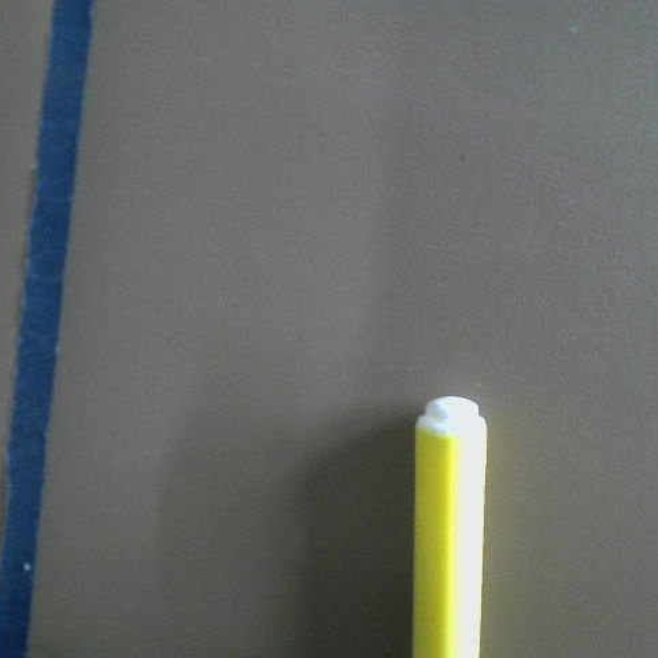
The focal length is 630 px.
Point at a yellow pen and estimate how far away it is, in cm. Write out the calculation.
Pixel: (451, 428)
Opposite edges: (415, 526), (483, 527)
Apparent span = √((483 − 415)² + (527 − 526)²) = 68 px
Physical span ≈ 1.6 cm
Depth = focal length × physical span ÷ apparent span = 630 × 1.6 ÷ 68 = 14.8 cm
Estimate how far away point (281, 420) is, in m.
0.155
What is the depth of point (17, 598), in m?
0.160
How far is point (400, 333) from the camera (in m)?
0.152
